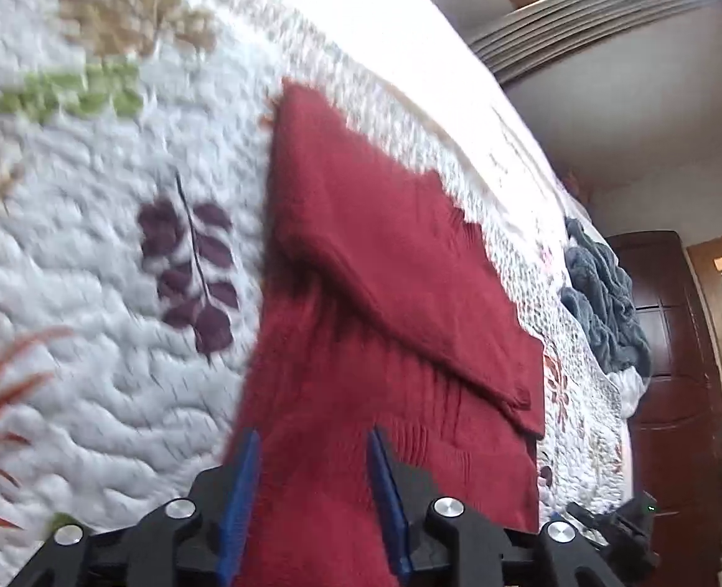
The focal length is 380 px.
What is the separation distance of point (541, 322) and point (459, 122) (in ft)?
1.40

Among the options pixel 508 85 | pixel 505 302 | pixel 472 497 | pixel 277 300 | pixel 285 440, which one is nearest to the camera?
pixel 285 440

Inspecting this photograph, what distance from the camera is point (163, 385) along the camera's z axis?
0.14 m

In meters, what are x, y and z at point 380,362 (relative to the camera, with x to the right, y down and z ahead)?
(0.014, 0.048, 0.262)

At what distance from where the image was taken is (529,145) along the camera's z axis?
46.45 inches

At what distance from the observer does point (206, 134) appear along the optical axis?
206 millimetres

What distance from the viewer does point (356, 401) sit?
0.758 feet

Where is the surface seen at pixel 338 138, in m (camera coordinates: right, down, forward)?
(-0.017, -0.136, 0.315)

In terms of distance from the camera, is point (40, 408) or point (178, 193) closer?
point (40, 408)

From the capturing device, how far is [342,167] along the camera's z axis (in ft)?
0.99

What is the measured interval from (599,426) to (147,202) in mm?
1123

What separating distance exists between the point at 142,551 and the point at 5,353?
10.8 cm

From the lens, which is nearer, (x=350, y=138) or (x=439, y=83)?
(x=350, y=138)

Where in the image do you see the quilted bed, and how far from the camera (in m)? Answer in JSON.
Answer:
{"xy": [33, 288], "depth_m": 0.113}

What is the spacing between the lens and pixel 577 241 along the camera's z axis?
3.861ft

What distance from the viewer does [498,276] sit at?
21.26 inches

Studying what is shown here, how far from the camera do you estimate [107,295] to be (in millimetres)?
139

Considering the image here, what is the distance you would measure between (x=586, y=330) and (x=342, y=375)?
883mm
